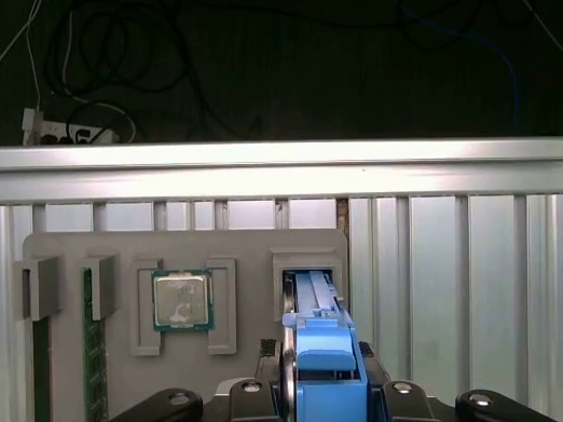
[request] Give your best guess for how wide the processor chip located at (182,295) is. Give it in m.
[reply] 0.035 metres.
[request] Based on this photo, what's the distance between the processor chip located at (182,295) and the grey parts tray located at (149,359)? Give it in m.
[reply] 0.052 metres.
